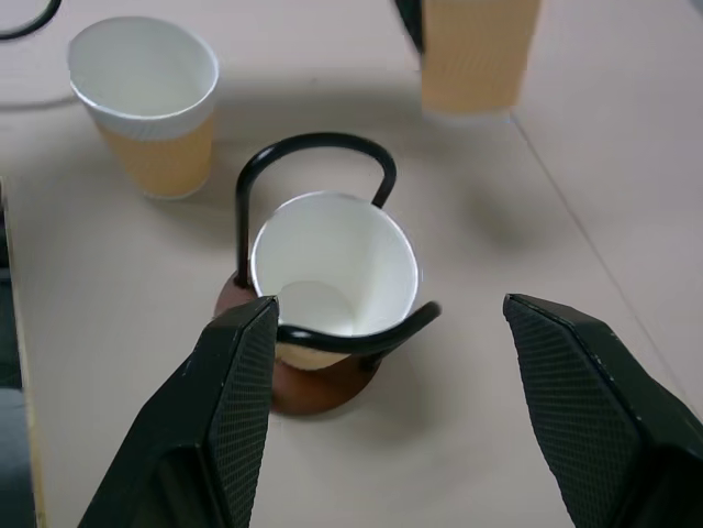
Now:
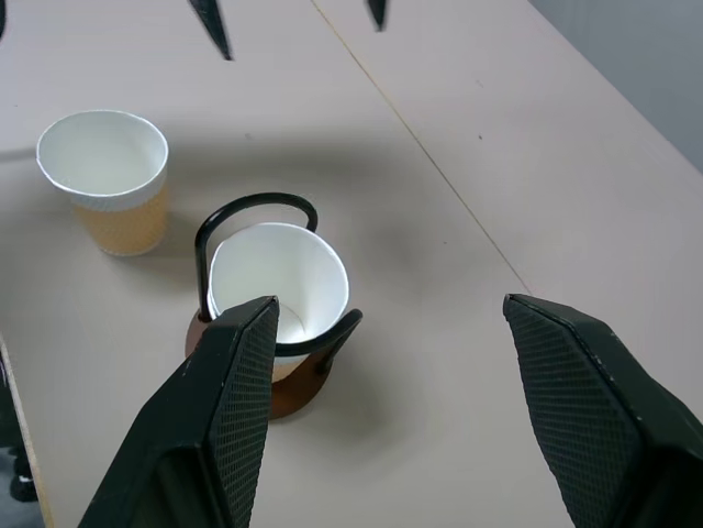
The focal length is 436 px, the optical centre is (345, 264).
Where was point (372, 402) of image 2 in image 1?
[427, 407]
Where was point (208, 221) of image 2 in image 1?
[255, 159]
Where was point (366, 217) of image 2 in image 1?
[442, 186]
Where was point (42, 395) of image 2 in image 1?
[50, 346]
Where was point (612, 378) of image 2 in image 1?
on the gripper
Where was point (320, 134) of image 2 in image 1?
[397, 84]
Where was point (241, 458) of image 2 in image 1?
on the gripper
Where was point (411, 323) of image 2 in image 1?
[483, 319]
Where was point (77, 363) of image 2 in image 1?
[93, 314]
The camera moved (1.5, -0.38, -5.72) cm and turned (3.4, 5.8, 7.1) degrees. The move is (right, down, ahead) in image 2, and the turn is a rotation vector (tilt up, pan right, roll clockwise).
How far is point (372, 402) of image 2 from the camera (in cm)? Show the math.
Match in image 1: (427, 407)
Lens distortion: small
Corrected for the turn = (427, 407) rotated by (-3.4, -5.8, -7.1) degrees = (402, 425)
Disparity in x = 402 − 372 = 30 px
Pixels from centre = 402 − 345 = 57 px
Depth = (focal length × move right − pixels from centre × move ahead) / disparity = (436 × 1.5 − 57 × (-5.72)) / 30 = (654 − (-326.04)) / 30 = 980.04 / 30 = 32.7 cm
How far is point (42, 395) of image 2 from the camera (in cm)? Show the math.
Match in image 1: (50, 346)
Lens distortion: small
Corrected for the turn = (50, 346) rotated by (-3.4, -5.8, -7.1) degrees = (-9, 423)
Disparity in x = -9 − 42 = -51 px
Pixels from centre = -9 − 345 = -354 px
Depth = (focal length × move right − pixels from centre × move ahead) / disparity = (436 × 1.5 − (-354) × (-5.72)) / (-51) = (654 − 2024.88) / (-51) = -1370.88 / (-51) = 26.9 cm
